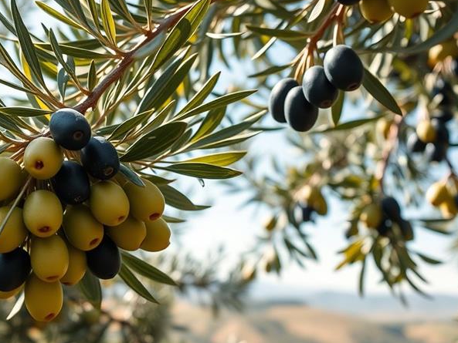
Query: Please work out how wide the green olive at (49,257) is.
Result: About 2.0 centimeters
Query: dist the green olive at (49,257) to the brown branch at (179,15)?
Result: About 15.1 centimeters
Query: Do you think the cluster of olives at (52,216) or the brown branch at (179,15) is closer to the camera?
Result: The cluster of olives
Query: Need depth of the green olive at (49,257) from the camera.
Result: About 28.2 centimeters
